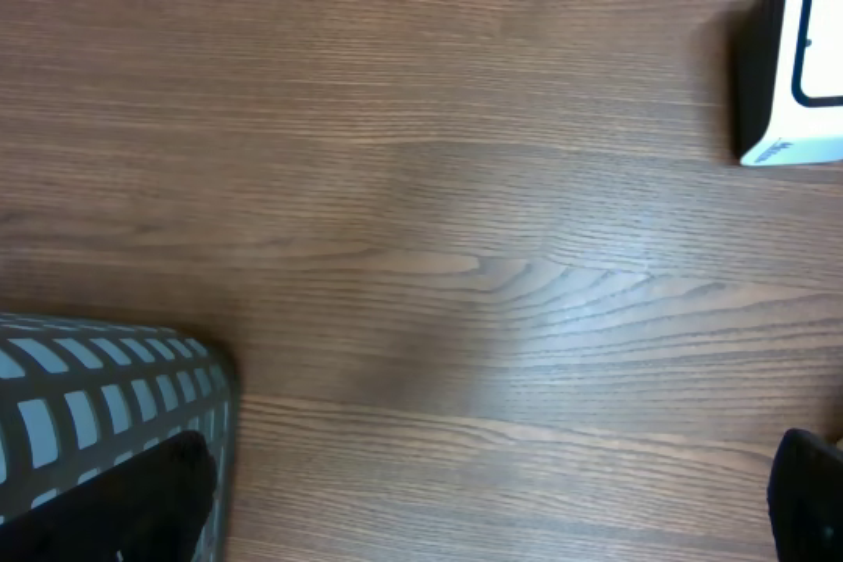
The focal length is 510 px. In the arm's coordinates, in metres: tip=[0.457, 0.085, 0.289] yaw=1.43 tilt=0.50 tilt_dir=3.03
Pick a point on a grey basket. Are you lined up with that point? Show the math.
Grey basket: at (81, 389)
Spot straight below the gripper: (464, 343)
Offset right in the image ≈ -0.156 m
Offset up in the image ≈ -0.007 m
Image right, in the arm's axes = (cos(yaw), sin(yaw)) = (cos(1.43), sin(1.43)) = (0.140, 0.990)
Image up, in the arm's axes = (-sin(yaw), cos(yaw)) = (-0.990, 0.140)
Move = offset right * image right + offset up * image up = -0.156 * (0.140, 0.990) + (-0.007) * (-0.990, 0.140) = (-0.015, -0.155) m
New position = tip + move = (0.457, 0.085) + (-0.015, -0.155) = (0.442, -0.070) m
Distance to move = sqrt((-0.015)^2 + (-0.155)^2) = 0.156 m
Lined up (within 0.02 m)? 0.156 >= 0.02, so no
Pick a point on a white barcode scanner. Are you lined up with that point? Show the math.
White barcode scanner: at (828, 52)
Spot straight below the gripper: (464, 343)
Offset right in the image ≈ 0.222 m
Offset up in the image ≈ 0.188 m
Image right, in the arm's axes = (cos(yaw), sin(yaw)) = (cos(1.43), sin(1.43)) = (0.140, 0.990)
Image up, in the arm's axes = (-sin(yaw), cos(yaw)) = (-0.990, 0.140)
Move = offset right * image right + offset up * image up = 0.222 * (0.140, 0.990) + 0.188 * (-0.990, 0.140) = (-0.155, 0.246) m
New position = tip + move = (0.457, 0.085) + (-0.155, 0.246) = (0.302, 0.331) m
Distance to move = sqrt((-0.155)^2 + 0.246^2) = 0.291 m
Lined up (within 0.02 m)? 0.291 >= 0.02, so no
